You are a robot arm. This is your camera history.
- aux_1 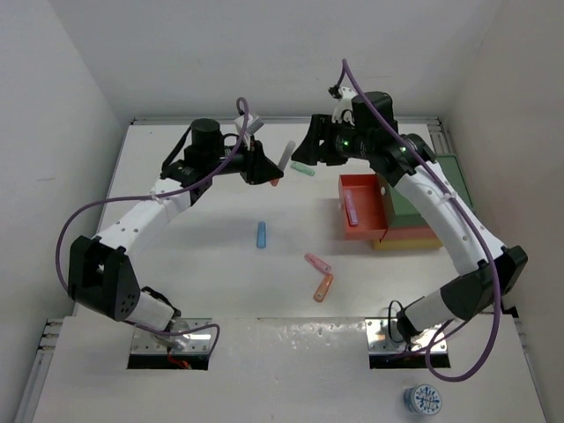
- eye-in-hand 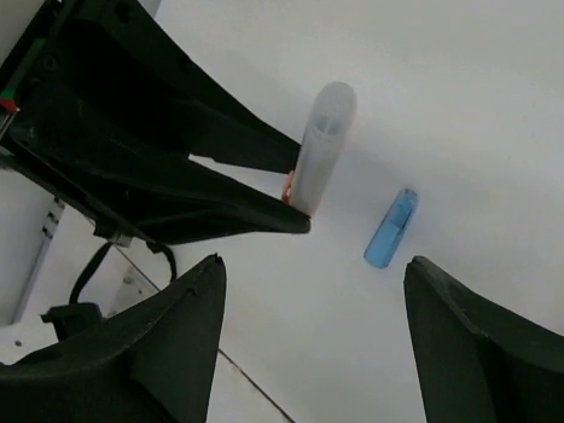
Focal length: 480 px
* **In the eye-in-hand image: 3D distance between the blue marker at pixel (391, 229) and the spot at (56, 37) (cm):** 36.1
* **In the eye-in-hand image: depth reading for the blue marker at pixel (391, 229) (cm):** 47.0
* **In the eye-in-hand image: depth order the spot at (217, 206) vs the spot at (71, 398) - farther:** spot at (217, 206)
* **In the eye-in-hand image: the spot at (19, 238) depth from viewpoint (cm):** 86.5
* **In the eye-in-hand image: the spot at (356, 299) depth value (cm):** 50.0
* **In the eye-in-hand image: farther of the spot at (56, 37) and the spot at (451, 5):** spot at (451, 5)
